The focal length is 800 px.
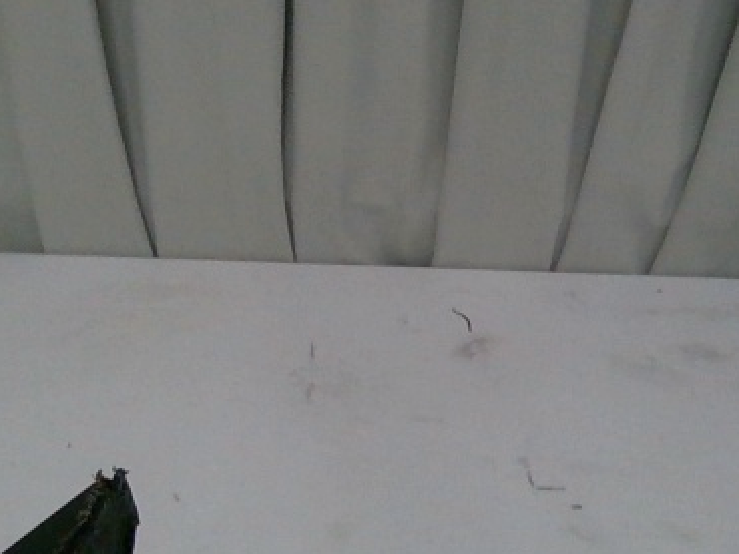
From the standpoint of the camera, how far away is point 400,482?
1.547ft

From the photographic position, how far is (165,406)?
53.1cm

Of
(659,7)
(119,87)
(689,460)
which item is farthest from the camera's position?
(119,87)

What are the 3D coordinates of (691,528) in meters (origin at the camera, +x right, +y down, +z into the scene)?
(0.183, 0.143, 0.444)

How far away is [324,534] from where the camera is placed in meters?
0.431

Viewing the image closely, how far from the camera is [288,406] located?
1.752 ft

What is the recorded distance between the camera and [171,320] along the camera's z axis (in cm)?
62.3

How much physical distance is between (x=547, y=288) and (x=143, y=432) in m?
0.361

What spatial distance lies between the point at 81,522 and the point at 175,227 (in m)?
0.621

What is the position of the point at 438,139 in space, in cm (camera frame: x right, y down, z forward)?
(5.5, -10.8, 63.8)

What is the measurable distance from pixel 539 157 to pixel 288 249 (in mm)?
226

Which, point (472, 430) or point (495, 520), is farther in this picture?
point (472, 430)

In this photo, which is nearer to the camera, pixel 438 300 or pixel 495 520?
pixel 495 520

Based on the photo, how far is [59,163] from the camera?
64.6 centimetres

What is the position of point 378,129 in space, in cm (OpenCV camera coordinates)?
(0.7, -11.5, 63.2)

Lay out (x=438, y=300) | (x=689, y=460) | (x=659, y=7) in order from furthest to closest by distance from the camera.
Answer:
(x=438, y=300) → (x=659, y=7) → (x=689, y=460)

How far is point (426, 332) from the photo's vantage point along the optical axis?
62.0cm

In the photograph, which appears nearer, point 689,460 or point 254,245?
point 689,460

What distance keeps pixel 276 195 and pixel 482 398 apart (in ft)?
0.809

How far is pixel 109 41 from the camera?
598 millimetres

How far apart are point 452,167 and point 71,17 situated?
0.302 metres

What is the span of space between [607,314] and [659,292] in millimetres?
70

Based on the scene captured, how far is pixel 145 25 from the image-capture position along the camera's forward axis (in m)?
0.584
